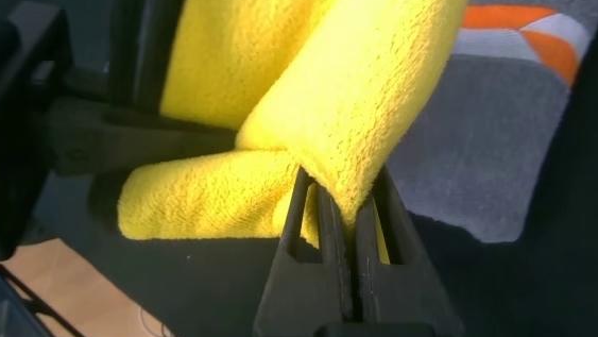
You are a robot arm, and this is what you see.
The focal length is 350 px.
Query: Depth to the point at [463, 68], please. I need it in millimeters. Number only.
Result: 244
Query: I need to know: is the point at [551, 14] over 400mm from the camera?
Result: No.
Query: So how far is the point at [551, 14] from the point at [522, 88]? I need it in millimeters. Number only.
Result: 52
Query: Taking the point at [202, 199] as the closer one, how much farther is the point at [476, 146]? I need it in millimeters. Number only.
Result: 97
